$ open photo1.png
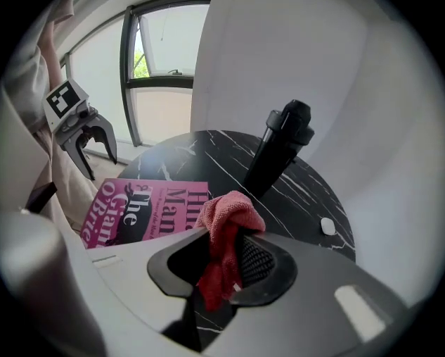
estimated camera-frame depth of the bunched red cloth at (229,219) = 9.2 cm
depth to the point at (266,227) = 21.4 cm
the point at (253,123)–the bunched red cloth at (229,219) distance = 74.0 cm
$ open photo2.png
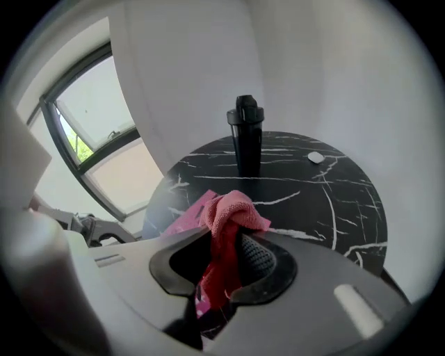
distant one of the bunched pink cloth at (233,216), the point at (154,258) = The bunched pink cloth at (233,216)
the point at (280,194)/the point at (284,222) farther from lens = The point at (280,194)
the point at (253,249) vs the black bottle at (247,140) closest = The point at (253,249)
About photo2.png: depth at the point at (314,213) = 18.8 cm
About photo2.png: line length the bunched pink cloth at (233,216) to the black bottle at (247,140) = 20.2 cm
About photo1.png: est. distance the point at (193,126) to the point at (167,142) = 45.1 cm
